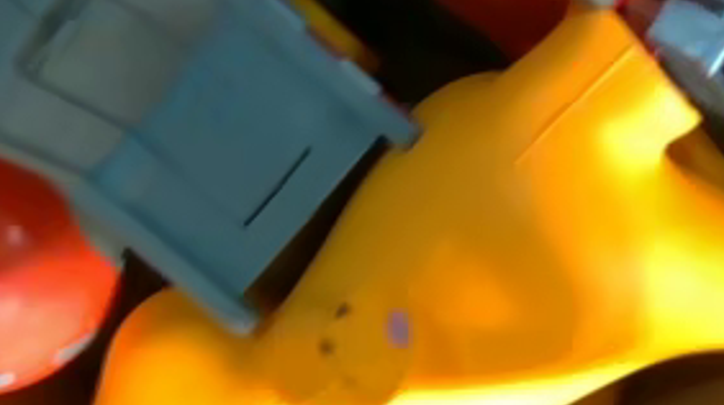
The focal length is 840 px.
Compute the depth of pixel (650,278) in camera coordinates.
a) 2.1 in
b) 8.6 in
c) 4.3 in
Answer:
c)
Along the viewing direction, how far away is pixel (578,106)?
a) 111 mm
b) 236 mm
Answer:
a)
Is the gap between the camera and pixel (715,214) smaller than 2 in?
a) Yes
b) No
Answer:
b)
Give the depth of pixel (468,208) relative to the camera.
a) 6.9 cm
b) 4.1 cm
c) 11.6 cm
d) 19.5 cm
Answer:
c)
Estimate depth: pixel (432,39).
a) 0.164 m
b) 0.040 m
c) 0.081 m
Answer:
a)
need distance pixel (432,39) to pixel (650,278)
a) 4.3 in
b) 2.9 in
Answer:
b)
